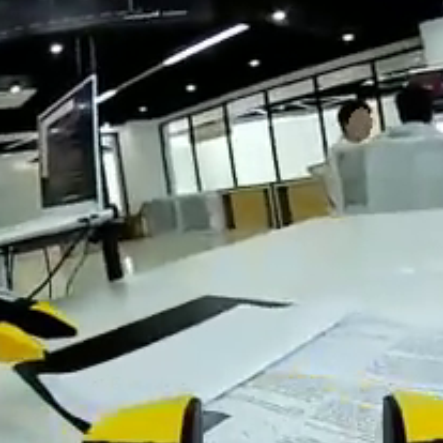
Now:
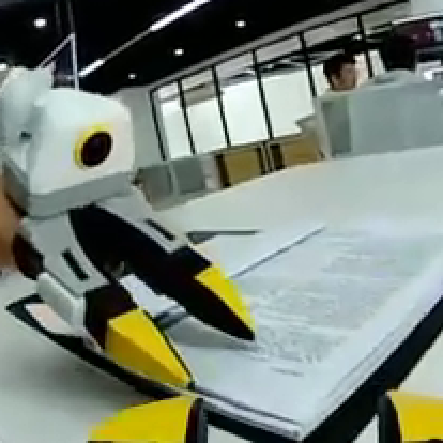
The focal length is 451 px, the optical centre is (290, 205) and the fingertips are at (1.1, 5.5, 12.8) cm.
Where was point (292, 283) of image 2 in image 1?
[337, 386]
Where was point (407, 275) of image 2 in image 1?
out of view
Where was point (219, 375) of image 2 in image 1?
out of view
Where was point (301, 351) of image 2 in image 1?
out of view
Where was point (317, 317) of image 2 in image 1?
[369, 432]
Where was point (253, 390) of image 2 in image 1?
out of view
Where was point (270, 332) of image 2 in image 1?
out of view
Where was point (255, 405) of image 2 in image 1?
out of view
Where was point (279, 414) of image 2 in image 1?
out of view
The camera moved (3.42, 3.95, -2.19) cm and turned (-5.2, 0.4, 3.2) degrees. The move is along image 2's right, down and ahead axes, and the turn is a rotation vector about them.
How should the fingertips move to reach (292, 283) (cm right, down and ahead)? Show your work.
Same point in image 1: (337, 386)
Lens distortion: too large to triangulate
Estimated depth ≈ 35.2 cm
Right of the camera = (x − centre x) × depth ÷ focal length = (292 − 290) × 35.2 ÷ 451 = 0.2 cm
Down from the camera = (y − centre y) × depth ÷ focal length = (283 − 205) × 35.2 ÷ 451 = 6.1 cm
Offset = (right, down, depth) − fingertips = (0.2, 6.1, 35.2) − (1.1, 5.5, 12.8) = (-0.9, 0.6, 22.4) cm
Between the fingers? no
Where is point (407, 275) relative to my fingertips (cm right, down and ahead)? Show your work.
Same point in image 1: out of view, so can't triangulate
Estimated depth ≈ 32.2 cm
Right of the camera ≈ 8.6 cm
Down from the camera ≈ 5.1 cm
Offset = (right, down, depth) − fingertips = (8.6, 5.1, 32.2) − (1.1, 5.5, 12.8) = (7.5, -0.4, 19.4) cm
Between the fingers? no
